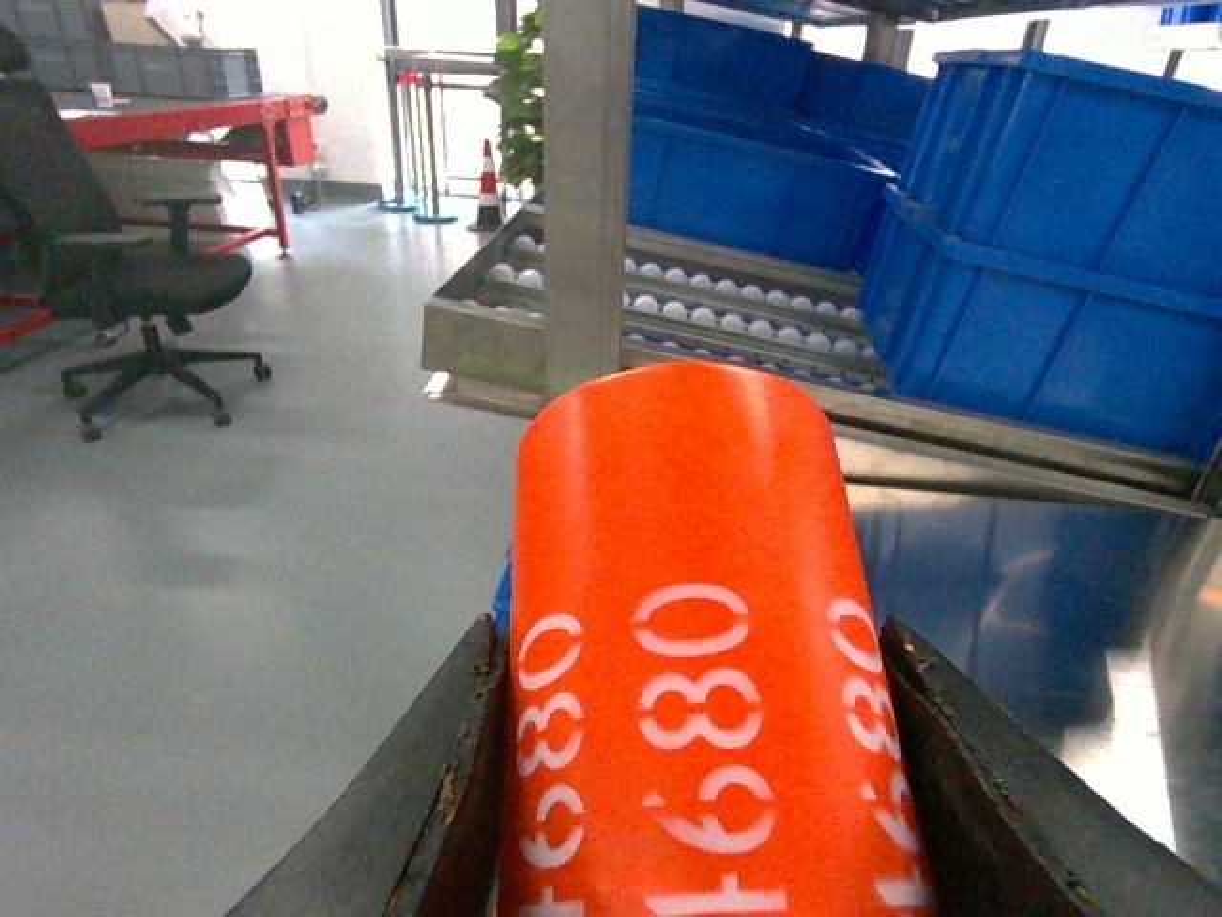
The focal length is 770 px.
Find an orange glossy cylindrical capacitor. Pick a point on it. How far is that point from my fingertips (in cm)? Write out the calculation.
Where the fingertips would meet: pixel (690, 649), depth ≈ 10.0 cm
Orange glossy cylindrical capacitor: pixel (707, 765), depth ≈ 7.1 cm
Forward = object depth − fingertip depth = 7.1 − 10.0 = -2.9 cm
Right of the fingertips ≈ -0.1 cm
Down from the fingertips ≈ 0.4 cm
Distance = √(forward² + right² + down²) = √((-2.9)² + (-0.1)² + 0.4²) = 2.9 cm
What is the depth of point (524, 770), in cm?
7.7
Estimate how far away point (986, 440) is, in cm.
74.6
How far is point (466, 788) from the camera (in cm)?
7.0
